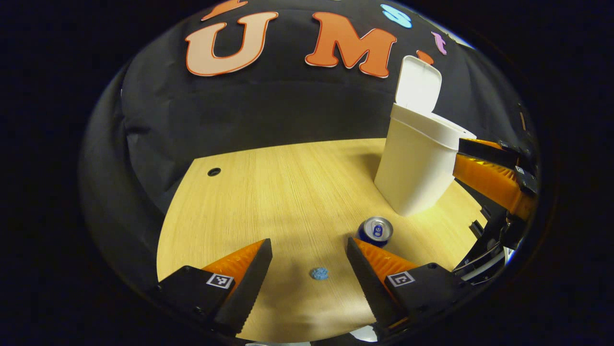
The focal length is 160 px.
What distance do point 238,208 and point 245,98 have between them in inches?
15.27

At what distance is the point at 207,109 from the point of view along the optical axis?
0.39 meters

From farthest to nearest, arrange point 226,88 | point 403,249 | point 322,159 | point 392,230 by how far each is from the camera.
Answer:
point 322,159 > point 226,88 > point 403,249 > point 392,230

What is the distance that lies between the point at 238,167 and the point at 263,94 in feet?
0.96

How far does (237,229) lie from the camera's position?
0.30m

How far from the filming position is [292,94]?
17.69 inches

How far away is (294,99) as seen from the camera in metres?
0.46

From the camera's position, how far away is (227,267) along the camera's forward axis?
3.30 inches

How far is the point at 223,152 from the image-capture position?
550 millimetres

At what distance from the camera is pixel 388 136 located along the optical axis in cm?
35.7

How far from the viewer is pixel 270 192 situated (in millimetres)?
406

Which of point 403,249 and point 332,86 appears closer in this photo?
point 403,249

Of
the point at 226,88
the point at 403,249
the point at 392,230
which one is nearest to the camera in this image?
the point at 392,230

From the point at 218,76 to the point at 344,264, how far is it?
2.144 feet

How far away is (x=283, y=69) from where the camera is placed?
36.8cm

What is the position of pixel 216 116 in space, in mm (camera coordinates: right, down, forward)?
(-315, -237, 426)

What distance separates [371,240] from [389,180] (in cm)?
24.0

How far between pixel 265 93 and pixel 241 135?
0.20 m

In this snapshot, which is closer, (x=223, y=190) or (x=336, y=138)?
(x=223, y=190)

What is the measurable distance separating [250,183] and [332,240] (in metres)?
0.29

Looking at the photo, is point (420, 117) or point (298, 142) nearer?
point (420, 117)

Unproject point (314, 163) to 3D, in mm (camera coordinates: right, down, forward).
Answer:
(25, -54, 523)

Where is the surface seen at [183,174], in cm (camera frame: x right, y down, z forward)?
(-49.0, -1.0, 46.4)
